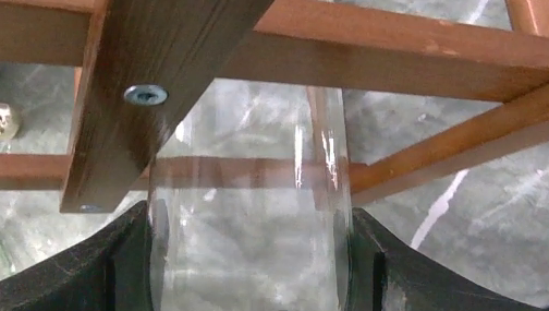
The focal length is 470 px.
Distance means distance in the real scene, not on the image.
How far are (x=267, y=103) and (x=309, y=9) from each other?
4.2 centimetres

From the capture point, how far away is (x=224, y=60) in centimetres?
8.1

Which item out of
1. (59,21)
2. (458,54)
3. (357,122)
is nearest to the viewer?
(59,21)

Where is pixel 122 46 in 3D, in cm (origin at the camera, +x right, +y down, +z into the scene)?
(-2.3, -1.7, 7.2)

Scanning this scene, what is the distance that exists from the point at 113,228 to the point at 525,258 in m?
0.159

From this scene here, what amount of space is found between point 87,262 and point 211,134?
1.77 inches

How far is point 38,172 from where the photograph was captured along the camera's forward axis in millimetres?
164

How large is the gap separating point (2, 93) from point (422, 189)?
0.290m

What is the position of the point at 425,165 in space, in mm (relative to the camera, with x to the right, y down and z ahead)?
(49, 3, 154)

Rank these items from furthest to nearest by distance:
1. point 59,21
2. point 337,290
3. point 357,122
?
point 357,122 > point 337,290 > point 59,21

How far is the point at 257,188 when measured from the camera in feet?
0.399

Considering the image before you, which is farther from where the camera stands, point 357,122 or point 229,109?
point 357,122

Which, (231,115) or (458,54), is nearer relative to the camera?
(458,54)

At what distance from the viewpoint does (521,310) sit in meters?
0.068

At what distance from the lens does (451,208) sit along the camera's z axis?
0.205 m

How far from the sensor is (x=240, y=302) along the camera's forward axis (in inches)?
4.55

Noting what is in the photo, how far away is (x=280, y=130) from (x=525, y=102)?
0.207 ft

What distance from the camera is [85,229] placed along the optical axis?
0.915 ft

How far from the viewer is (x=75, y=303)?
0.087m

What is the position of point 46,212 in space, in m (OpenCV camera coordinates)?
(-0.143, 0.035, 0.294)

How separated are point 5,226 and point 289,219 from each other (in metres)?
0.257

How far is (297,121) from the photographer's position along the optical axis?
129mm

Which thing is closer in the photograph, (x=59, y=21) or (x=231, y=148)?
(x=59, y=21)
